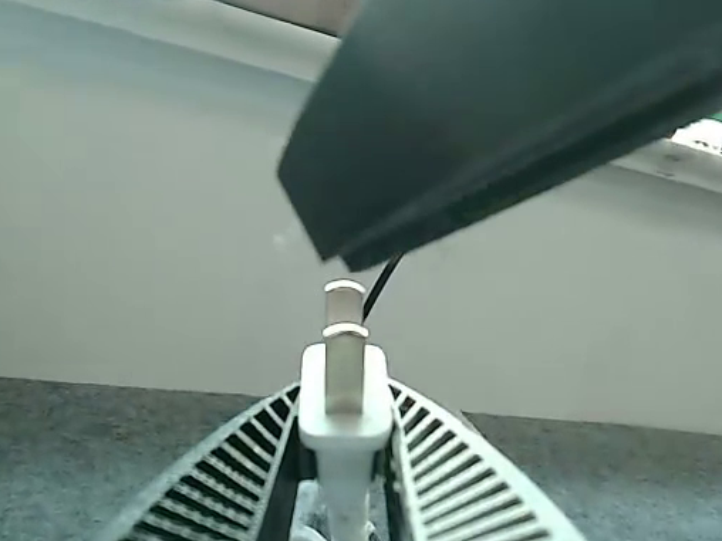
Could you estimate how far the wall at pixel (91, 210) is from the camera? 16.3 in
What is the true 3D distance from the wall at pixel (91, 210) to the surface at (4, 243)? 2.2 in
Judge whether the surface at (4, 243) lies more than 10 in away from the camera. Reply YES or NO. YES
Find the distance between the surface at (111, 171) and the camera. 16.2 in
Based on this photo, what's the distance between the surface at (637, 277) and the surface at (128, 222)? 16.5 in
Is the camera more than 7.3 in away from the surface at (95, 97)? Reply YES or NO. YES
